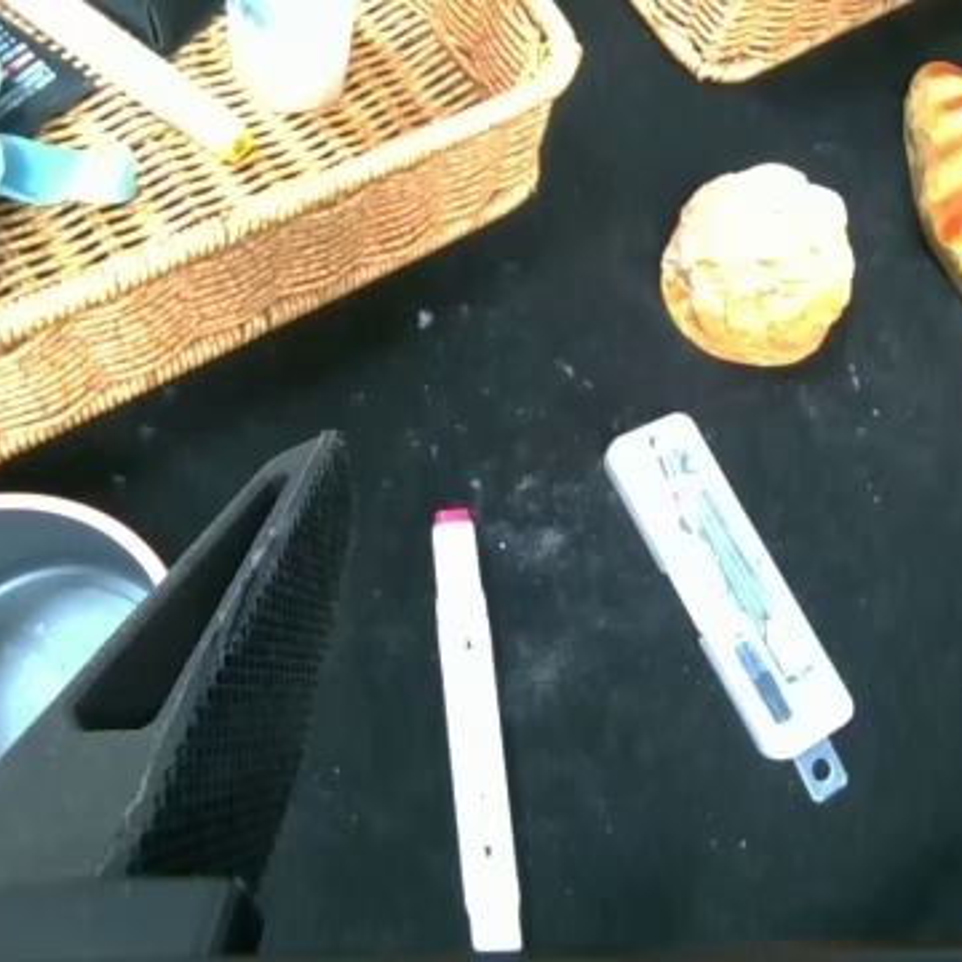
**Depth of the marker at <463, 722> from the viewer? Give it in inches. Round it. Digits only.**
11

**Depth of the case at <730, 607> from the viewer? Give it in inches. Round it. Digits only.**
12

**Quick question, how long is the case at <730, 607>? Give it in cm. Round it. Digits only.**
15

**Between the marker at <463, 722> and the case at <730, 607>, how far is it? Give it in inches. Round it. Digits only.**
4

